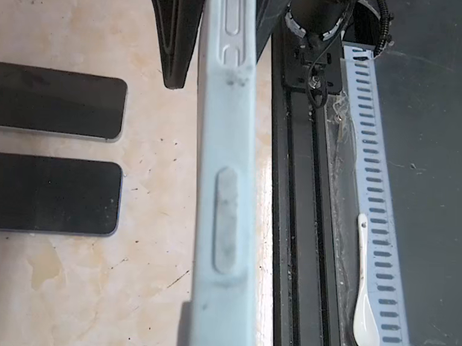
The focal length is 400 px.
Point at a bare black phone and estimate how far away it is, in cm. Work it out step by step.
Pixel: (24, 193)
Edge pixels: (36, 232), (42, 156)
Span in the image = √((42 - 36)² + (232 - 156)²) = 76 px
Actual span ≈ 7.0 cm
Distance from the camera = focal length · actual span / span in the image = 400 · 7.0 / 76 = 36.8 cm
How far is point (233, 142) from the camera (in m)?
0.076
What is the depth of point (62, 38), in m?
0.466
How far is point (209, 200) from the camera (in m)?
0.072
